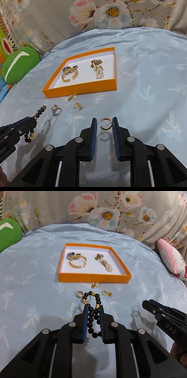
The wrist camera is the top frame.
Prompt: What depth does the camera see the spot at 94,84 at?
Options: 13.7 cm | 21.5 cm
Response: 21.5 cm

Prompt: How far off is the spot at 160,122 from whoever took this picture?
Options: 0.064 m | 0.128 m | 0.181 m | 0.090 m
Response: 0.128 m

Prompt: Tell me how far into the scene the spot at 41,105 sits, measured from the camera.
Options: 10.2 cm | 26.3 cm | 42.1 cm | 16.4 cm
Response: 26.3 cm

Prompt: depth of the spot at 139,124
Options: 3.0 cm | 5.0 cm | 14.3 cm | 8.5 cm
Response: 14.3 cm

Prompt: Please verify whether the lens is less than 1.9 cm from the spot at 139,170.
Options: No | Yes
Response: No

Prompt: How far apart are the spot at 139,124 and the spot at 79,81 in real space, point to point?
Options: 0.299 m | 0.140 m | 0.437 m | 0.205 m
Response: 0.205 m

